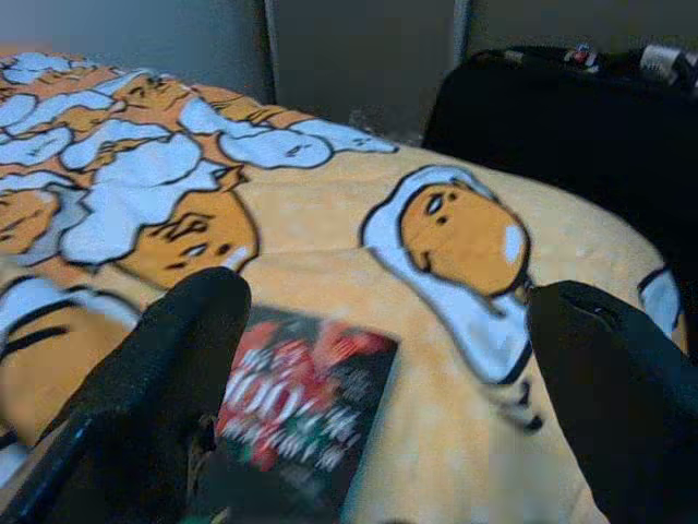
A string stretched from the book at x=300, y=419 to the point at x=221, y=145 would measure 378mm.
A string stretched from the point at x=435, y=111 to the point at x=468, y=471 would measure 835mm.
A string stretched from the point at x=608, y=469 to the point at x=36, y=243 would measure 454mm.
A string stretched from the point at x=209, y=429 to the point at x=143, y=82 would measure 800mm.
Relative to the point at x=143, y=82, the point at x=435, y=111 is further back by 211mm.
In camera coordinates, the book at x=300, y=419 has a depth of 242mm.
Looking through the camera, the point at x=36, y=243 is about 390mm away.
